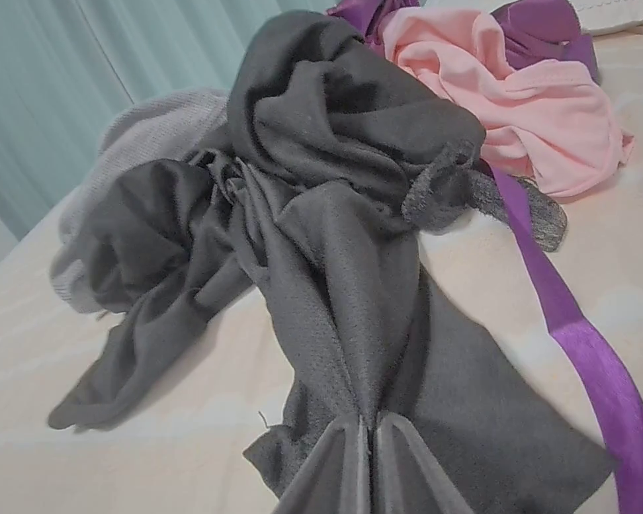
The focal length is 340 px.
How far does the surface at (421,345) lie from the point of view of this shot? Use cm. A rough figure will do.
Roughly 12 centimeters from the viewpoint.

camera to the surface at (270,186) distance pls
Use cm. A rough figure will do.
I'd say 18 centimeters.

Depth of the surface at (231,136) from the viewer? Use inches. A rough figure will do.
Somewhere near 8 inches.

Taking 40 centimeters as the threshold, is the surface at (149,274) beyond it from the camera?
no

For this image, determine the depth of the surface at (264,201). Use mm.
The depth is 180 millimeters.

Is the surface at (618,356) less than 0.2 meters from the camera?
yes

